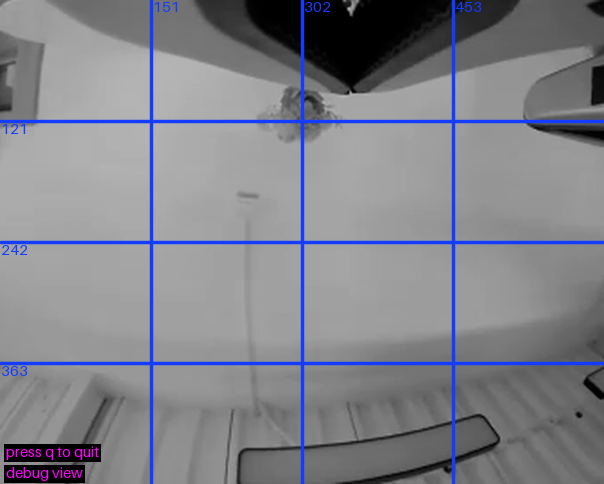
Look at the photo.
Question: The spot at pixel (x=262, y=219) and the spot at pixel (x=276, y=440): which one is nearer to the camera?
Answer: The spot at pixel (x=262, y=219)

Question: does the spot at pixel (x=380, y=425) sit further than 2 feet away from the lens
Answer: Yes

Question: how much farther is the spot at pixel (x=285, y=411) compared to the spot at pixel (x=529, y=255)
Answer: Roughly 0.9 feet

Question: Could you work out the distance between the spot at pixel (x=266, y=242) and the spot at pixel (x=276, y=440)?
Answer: Roughly 3.8 feet

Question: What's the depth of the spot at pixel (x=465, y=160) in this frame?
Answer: Roughly 3.6 feet

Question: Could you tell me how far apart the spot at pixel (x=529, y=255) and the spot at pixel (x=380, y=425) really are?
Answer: Roughly 4.7 feet

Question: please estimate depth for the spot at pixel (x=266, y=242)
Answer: Roughly 3.9 feet

